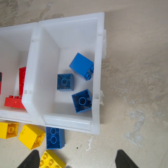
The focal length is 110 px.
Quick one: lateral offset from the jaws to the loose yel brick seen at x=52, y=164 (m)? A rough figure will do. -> 0.05 m left.
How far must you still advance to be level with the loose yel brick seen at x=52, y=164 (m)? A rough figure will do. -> Approx. 0.08 m.
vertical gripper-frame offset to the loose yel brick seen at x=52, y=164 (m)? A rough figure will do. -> 0.13 m down.
